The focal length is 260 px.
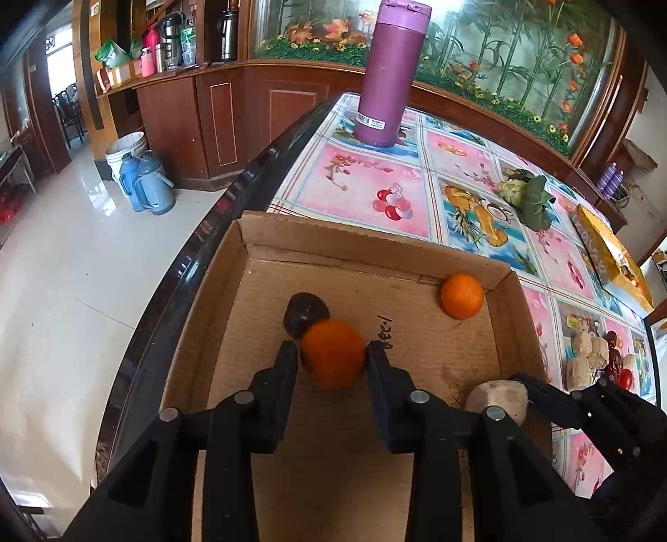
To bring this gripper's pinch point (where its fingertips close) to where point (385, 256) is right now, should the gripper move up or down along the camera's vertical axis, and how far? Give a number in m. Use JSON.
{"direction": "up", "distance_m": 0.051}

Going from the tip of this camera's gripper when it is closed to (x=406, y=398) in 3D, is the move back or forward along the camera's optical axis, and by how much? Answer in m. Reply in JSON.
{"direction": "back", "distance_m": 0.054}

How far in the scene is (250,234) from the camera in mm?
159

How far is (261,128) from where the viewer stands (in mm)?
1112

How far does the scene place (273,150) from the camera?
26.6 centimetres

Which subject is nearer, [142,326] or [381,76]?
[142,326]

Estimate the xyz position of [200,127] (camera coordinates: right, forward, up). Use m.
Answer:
(-0.650, 0.979, 0.755)

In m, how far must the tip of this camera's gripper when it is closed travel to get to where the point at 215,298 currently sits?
0.069

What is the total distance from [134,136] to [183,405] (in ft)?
5.766

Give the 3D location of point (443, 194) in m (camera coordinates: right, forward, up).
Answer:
(0.128, 0.264, 0.099)

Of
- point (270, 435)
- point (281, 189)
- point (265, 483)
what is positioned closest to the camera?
point (270, 435)

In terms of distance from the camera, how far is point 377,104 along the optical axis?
0.262m

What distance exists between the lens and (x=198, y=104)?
34.22 inches

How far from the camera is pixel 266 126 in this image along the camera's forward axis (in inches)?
43.32

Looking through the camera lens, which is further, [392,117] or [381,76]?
[392,117]

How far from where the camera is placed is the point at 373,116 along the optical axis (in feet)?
0.913

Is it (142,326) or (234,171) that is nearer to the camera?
(142,326)

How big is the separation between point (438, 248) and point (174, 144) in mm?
1460

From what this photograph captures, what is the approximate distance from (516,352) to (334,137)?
31.2 cm

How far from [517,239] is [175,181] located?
1.621 metres

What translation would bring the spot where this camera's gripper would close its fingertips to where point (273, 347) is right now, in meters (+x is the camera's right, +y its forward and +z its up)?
(-0.034, 0.011, -0.003)

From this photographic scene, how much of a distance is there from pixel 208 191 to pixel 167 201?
253 mm

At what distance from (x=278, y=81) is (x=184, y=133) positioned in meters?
0.538

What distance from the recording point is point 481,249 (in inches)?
8.67

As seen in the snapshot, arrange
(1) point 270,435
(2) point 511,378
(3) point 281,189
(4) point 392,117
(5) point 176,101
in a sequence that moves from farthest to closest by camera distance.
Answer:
1. (5) point 176,101
2. (4) point 392,117
3. (3) point 281,189
4. (2) point 511,378
5. (1) point 270,435

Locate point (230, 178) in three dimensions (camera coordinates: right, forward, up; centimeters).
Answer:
(-58.3, 130.3, 58.6)

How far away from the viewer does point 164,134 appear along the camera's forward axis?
98.8 cm
